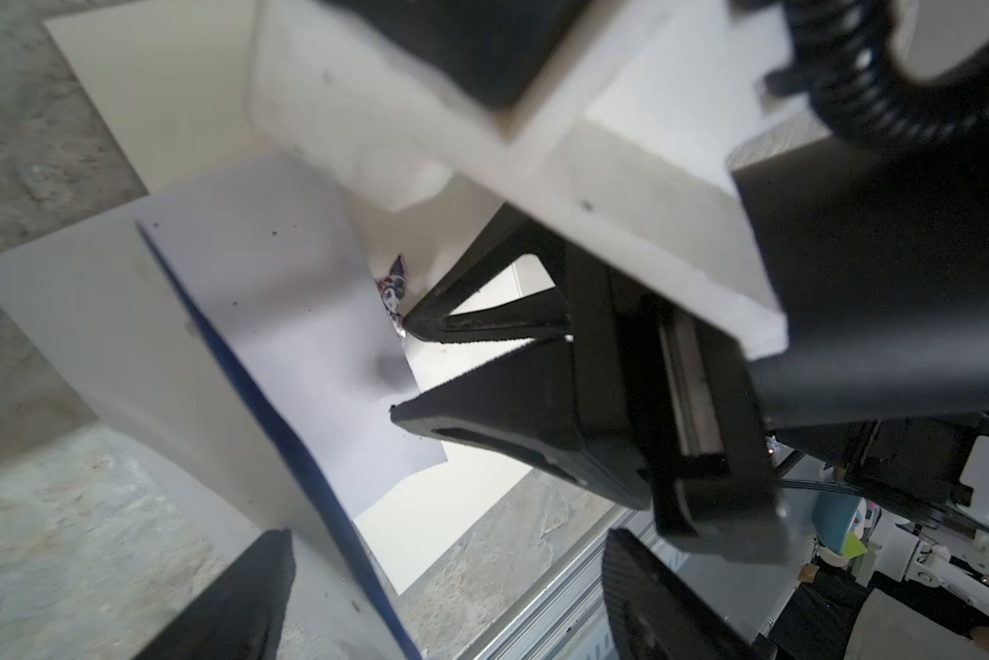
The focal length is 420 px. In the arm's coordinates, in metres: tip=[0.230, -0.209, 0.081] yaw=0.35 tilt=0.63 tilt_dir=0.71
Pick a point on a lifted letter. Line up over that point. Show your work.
Lifted letter: pixel (262, 302)
Going straight down, the gripper lands at: (333, 413)
Error right in the picture ~ -0.020 m
Error up in the picture ~ 0.042 m
Picture right, in the arm's axes = (cos(yaw), sin(yaw)) = (cos(0.35), sin(0.35)) = (0.939, 0.343)
Picture up, in the arm's axes = (-sin(yaw), cos(yaw)) = (-0.343, 0.939)
Move = error right * picture right + error up * picture up = -0.020 * (0.939, 0.343) + 0.042 * (-0.343, 0.939) = (-0.033, 0.033) m
New position = tip + move = (0.230, -0.209) + (-0.033, 0.033) = (0.197, -0.176) m
Distance to move = sqrt((-0.033)**2 + 0.033**2) = 0.047 m
Already lined up (within 0.02 m)? 0.047 >= 0.02, so no
